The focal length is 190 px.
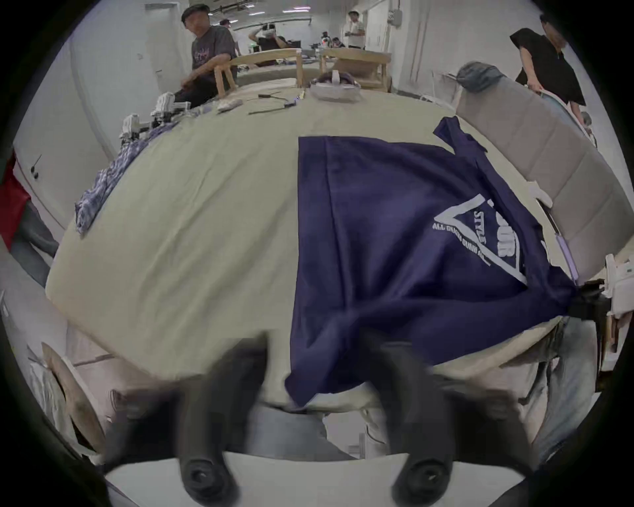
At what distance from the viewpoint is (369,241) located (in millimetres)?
230

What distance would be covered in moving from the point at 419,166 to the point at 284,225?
255 millimetres

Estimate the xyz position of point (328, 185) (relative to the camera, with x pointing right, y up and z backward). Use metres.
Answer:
(0.017, 0.104, -0.274)

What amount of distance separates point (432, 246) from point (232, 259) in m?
0.259

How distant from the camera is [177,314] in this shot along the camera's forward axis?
0.182 m

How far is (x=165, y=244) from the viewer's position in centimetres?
23.1

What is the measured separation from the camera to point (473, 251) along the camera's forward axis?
221mm

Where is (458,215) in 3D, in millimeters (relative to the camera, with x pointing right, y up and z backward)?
(233, 65, -249)

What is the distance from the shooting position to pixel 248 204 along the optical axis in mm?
267

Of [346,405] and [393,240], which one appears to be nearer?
[346,405]

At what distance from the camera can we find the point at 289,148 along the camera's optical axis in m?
0.347

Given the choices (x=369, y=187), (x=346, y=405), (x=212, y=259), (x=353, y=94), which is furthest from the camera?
(x=353, y=94)

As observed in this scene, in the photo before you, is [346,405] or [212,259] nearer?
[346,405]

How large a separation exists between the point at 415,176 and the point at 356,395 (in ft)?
1.085

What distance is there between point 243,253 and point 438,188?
32.5cm

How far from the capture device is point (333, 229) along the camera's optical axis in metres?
0.238

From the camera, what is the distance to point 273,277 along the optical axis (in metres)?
0.211

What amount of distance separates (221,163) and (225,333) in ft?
1.079

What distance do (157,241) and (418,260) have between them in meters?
0.390

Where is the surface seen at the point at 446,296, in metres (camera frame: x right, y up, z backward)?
(0.161, -0.053, -0.194)

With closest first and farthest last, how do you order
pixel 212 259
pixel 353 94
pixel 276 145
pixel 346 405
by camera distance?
pixel 346 405 → pixel 212 259 → pixel 276 145 → pixel 353 94

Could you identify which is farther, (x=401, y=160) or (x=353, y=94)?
(x=353, y=94)

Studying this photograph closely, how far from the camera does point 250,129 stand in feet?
1.347
